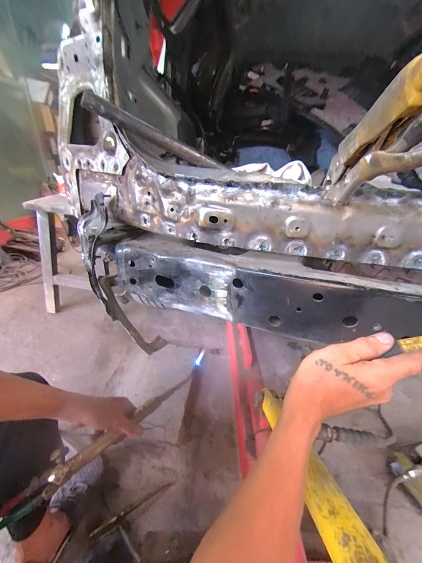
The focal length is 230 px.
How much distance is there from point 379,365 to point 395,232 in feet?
0.628

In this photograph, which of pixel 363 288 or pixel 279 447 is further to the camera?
pixel 363 288

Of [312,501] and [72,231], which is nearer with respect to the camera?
[312,501]

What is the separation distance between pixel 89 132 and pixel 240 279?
1.792ft

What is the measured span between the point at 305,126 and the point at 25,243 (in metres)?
2.123

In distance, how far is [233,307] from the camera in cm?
39.7

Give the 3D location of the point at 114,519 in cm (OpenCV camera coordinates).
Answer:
(-25.1, 61.8, 58.6)

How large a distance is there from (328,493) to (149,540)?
0.459m

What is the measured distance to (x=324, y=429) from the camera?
487 millimetres

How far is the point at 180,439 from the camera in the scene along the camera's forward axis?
0.782 metres

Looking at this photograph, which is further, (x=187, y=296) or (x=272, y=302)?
(x=187, y=296)

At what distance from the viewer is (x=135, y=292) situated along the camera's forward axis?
0.470 metres

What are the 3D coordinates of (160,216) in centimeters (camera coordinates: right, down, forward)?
(-9.1, -11.7, 40.5)

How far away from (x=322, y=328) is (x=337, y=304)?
4.3 centimetres

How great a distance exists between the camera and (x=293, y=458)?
0.749ft

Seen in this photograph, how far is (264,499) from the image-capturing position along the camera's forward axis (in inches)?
8.61

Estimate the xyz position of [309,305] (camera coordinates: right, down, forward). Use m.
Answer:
(0.150, 0.037, 0.343)

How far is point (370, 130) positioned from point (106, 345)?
48.12 inches

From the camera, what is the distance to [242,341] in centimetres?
92.8

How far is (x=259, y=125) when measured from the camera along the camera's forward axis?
146.3 cm

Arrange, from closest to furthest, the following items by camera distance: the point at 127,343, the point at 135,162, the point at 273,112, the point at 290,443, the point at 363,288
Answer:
the point at 290,443 → the point at 363,288 → the point at 135,162 → the point at 127,343 → the point at 273,112

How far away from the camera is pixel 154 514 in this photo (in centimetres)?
62.1

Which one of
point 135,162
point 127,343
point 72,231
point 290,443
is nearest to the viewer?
point 290,443
